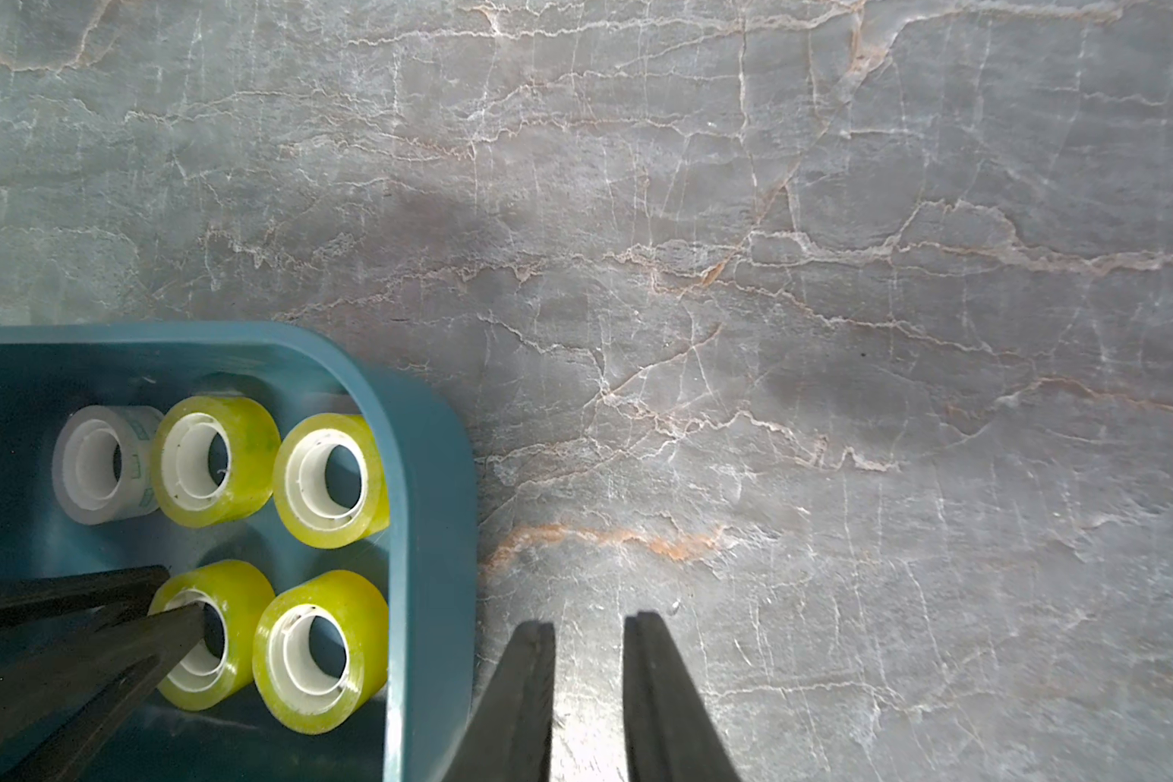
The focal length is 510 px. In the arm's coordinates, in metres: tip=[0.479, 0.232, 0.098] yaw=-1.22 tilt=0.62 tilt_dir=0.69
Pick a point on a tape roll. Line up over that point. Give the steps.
Tape roll: at (308, 698)
Where the gripper would land: (648, 557)
Gap right in the picture ≈ -0.123 m
Gap up in the picture ≈ -0.051 m
Picture right, in the arm's axes = (cos(yaw), sin(yaw)) = (cos(-1.22), sin(-1.22)) = (0.344, -0.939)
Picture up, in the arm's axes = (-sin(yaw), cos(yaw)) = (0.939, 0.344)
Move = gap right × picture right + gap up × picture up = -0.123 × (0.344, -0.939) + (-0.051) × (0.939, 0.344) = (-0.090, 0.098) m
New position = tip + move = (0.479, 0.232) + (-0.090, 0.098) = (0.389, 0.330) m
Distance to move = √((-0.090)² + 0.098²) = 0.133 m
Already lined up (within 0.02 m)? 0.133 ≥ 0.02, so no
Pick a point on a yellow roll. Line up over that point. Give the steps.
Yellow roll: at (329, 524)
Where the gripper would land: (648, 557)
Gap right in the picture ≈ -0.115 m
Gap up in the picture ≈ 0.008 m
Picture right, in the arm's axes = (cos(yaw), sin(yaw)) = (cos(-1.22), sin(-1.22)) = (0.344, -0.939)
Picture up, in the arm's axes = (-sin(yaw), cos(yaw)) = (0.939, 0.344)
Move = gap right × picture right + gap up × picture up = -0.115 × (0.344, -0.939) + 0.008 × (0.939, 0.344) = (-0.032, 0.111) m
New position = tip + move = (0.479, 0.232) + (-0.032, 0.111) = (0.447, 0.343) m
Distance to move = √((-0.032)² + 0.111²) = 0.116 m
Already lined up (within 0.02 m)? 0.116 ≥ 0.02, so no
